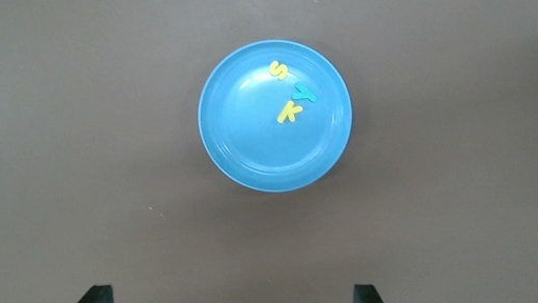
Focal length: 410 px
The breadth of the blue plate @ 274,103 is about 0.197 meters.
